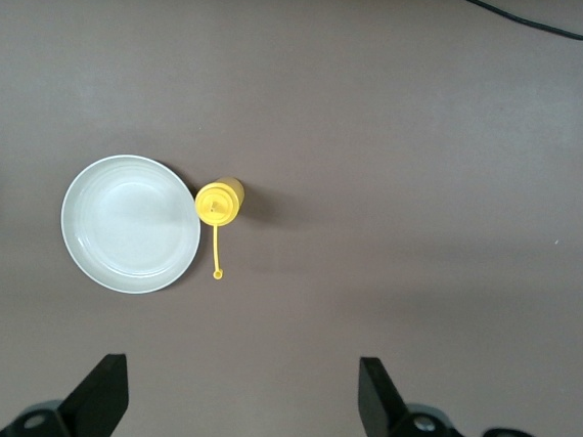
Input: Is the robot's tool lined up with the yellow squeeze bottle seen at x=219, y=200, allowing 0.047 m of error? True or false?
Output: false
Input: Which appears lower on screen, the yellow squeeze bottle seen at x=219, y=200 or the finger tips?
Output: the finger tips
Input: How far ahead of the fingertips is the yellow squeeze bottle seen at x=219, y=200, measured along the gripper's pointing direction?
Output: 0.259 m
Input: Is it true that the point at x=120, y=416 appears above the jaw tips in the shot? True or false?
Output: false
